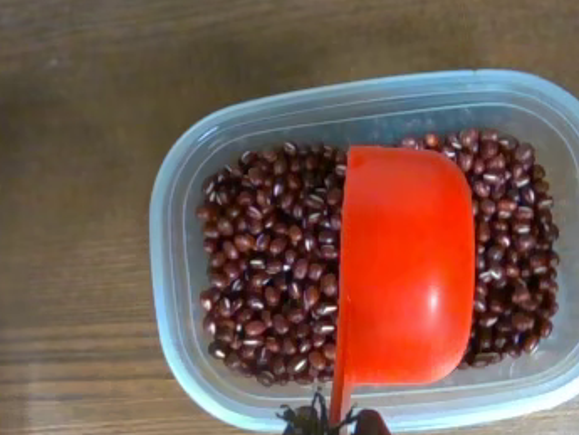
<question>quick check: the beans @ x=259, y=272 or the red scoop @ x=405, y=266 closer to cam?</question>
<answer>The red scoop sits closer.</answer>
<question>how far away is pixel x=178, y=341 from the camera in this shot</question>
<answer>That's 193 mm.</answer>
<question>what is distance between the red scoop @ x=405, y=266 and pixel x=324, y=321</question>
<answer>Approximately 108 mm.</answer>
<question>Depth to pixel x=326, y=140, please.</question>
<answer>214 mm or so.</answer>
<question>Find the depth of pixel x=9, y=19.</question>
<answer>It's 311 mm away.</answer>
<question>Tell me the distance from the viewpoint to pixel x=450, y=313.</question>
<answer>Around 95 mm.</answer>
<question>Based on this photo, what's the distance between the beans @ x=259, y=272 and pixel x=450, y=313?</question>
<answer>Close to 125 mm.</answer>
